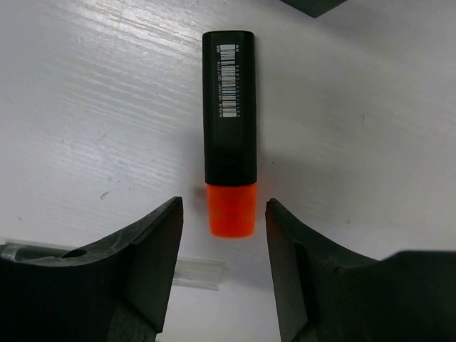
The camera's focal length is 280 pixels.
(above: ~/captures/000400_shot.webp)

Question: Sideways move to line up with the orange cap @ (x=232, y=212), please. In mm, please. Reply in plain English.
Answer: Roughly 5 mm right for the orange cap @ (x=232, y=212).

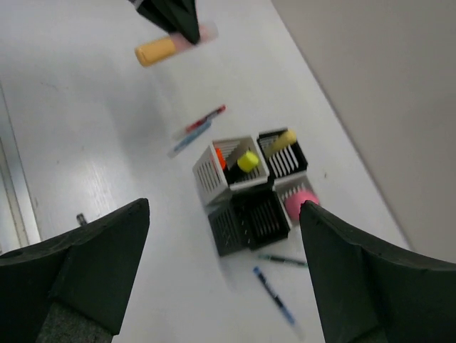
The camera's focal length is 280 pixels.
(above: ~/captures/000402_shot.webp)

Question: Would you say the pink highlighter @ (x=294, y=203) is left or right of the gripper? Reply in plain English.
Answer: Right, that's it.

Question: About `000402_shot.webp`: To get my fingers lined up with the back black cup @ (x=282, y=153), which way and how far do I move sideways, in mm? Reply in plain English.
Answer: For the back black cup @ (x=282, y=153): 94 mm right.

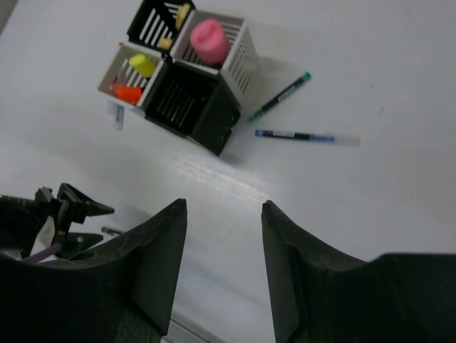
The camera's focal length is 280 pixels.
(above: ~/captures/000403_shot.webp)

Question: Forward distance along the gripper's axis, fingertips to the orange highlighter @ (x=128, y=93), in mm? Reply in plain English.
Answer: It's 267 mm.

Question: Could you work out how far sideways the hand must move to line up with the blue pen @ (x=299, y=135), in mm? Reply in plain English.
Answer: Best guess: 97 mm right.

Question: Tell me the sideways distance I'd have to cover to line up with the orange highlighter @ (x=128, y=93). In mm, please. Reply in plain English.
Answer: Approximately 152 mm left.

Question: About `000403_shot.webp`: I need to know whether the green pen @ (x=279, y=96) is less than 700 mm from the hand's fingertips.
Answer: yep

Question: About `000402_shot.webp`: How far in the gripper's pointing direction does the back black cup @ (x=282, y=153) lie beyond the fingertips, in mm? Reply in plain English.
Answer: About 279 mm.

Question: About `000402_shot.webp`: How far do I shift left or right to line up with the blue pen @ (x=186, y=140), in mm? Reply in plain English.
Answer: Close to 85 mm left.

